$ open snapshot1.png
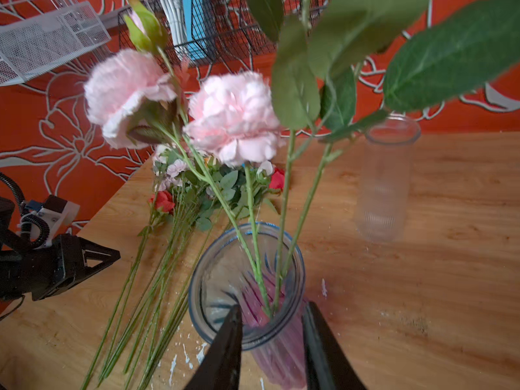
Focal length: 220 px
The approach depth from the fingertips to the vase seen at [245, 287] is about 9.7 centimeters.
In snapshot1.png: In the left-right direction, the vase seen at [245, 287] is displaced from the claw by 2.7 centimeters to the left.
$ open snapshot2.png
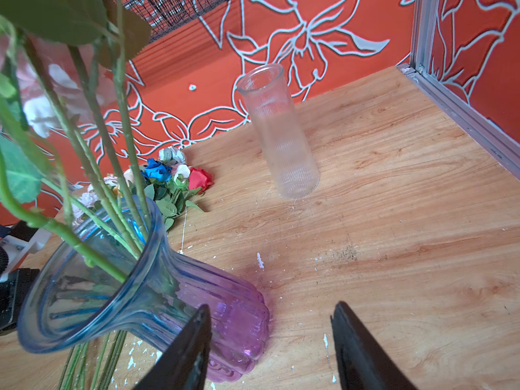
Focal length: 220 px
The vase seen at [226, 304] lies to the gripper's left.
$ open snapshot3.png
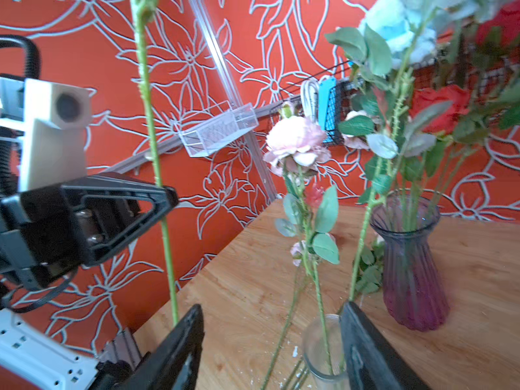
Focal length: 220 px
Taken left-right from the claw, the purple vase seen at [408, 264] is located 22.2 centimeters to the right.
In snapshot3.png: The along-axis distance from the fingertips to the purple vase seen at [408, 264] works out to 20.0 centimeters.
